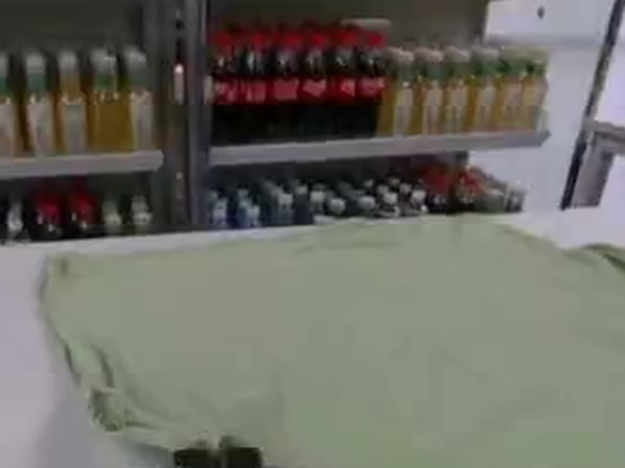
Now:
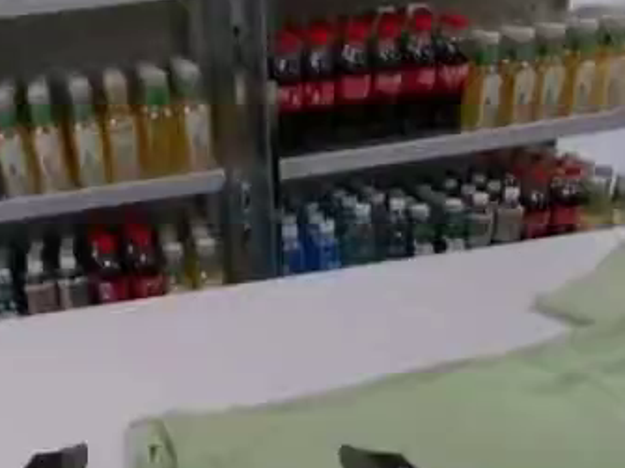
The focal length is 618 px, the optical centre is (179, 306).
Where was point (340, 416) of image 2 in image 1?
[191, 322]
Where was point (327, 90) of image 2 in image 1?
[259, 89]
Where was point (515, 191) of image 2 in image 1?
[422, 194]
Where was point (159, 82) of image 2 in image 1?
[109, 67]
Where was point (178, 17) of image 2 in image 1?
[134, 12]
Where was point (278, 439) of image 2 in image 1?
[143, 332]
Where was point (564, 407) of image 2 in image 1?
[349, 324]
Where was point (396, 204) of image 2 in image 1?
[316, 196]
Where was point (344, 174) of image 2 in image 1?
[269, 166]
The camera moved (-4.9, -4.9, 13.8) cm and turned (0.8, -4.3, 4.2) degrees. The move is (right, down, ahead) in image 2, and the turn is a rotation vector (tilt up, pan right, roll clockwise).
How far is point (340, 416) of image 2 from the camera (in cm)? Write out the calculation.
Same point in image 1: (191, 322)
Lens distortion: small
Without the rotation = (191, 322) rotated by (-0.8, 4.3, -4.2) degrees = (239, 328)
Disparity in x = 239 - 340 = -101 px
Pixels from centre = 239 - 179 = 60 px
Depth = (focal length * move right - pixels from centre * move ahead) / disparity = (618 * (-4.9) - 60 * 13.8) / (-101) = (-3028.2 - 828) / (-101) = -3856.2 / (-101) = 38.2 cm
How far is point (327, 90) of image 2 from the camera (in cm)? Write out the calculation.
Same point in image 1: (259, 89)
Lens distortion: small
Without the rotation = (259, 89) rotated by (-0.8, 4.3, -4.2) degrees = (290, 89)
Disparity in x = 290 - 327 = -37 px
Pixels from centre = 290 - 179 = 111 px
Depth = (focal length * move right - pixels from centre * move ahead) / disparity = (618 * (-4.9) - 111 * 13.8) / (-37) = (-3028.2 - 1531.8) / (-37) = -4560 / (-37) = 123.2 cm
